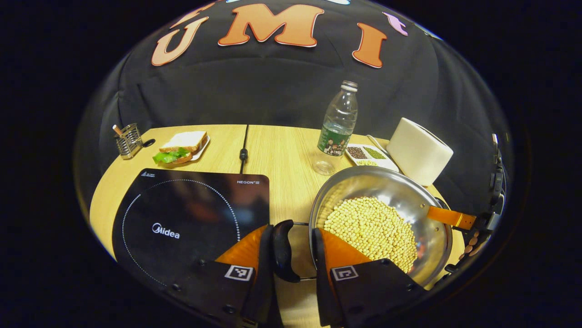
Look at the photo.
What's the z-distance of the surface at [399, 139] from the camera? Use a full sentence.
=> Seen from the camera, the surface at [399, 139] lies at a depth of 13.4 inches.
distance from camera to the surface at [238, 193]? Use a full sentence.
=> The camera sees the surface at [238, 193] at a depth of 7.5 inches.
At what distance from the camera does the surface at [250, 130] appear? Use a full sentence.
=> The surface at [250, 130] is at a depth of 17.8 inches.
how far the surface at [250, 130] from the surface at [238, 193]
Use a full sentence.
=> Measured point to point, the surface at [250, 130] and the surface at [238, 193] are 12.6 inches apart.
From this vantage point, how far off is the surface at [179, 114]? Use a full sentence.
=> Relative to the camera, the surface at [179, 114] sits at a depth of 18.3 inches.
